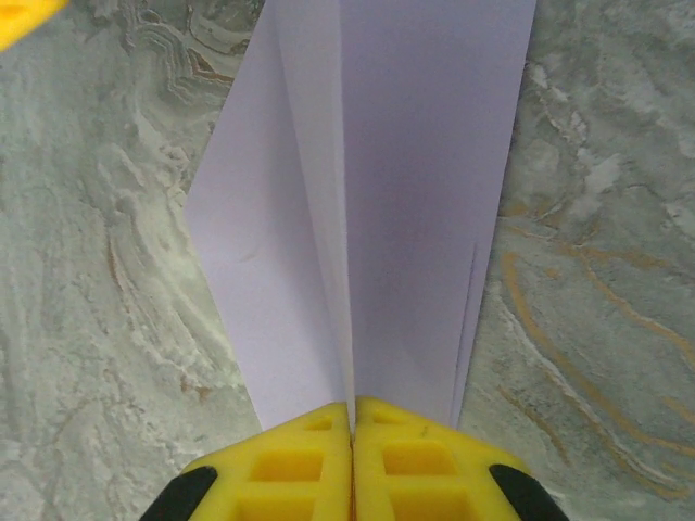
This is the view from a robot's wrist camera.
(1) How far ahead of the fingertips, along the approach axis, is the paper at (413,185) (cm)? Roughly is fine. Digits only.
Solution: 4
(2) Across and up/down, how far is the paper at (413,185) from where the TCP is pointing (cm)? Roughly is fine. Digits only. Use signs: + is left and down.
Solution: [-2, -4]
